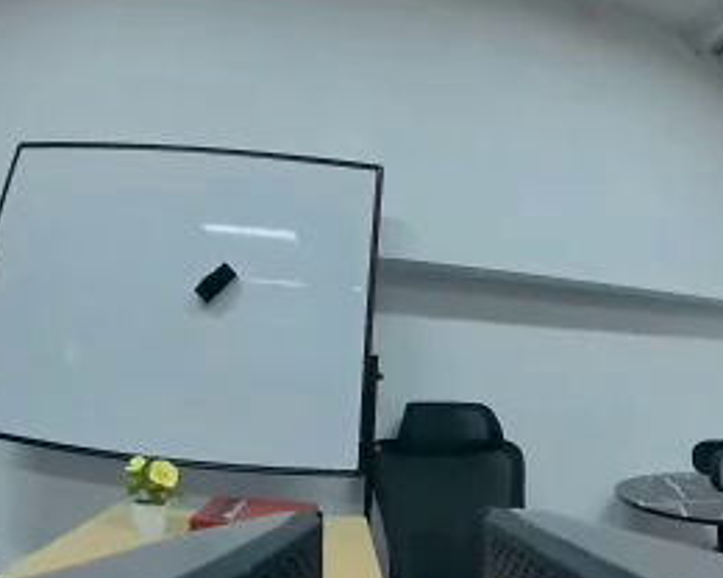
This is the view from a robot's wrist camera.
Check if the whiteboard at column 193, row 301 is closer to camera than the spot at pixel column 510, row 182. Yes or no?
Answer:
Yes.
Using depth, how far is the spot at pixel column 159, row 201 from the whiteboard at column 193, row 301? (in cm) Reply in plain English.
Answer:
A straight line from the spot at pixel column 159, row 201 to the whiteboard at column 193, row 301 would be 32.7 cm long.
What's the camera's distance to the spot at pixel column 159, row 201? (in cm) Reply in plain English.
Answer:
The camera is separated from the spot at pixel column 159, row 201 by 120.2 cm.
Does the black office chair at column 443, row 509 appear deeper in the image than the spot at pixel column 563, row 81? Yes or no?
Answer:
No.
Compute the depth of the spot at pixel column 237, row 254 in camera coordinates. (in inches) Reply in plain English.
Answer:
Seen from the camera, the spot at pixel column 237, row 254 lies at a depth of 46.6 in.
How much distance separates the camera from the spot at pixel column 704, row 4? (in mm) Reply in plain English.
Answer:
The spot at pixel column 704, row 4 lies at roughly 1651 mm from the camera.
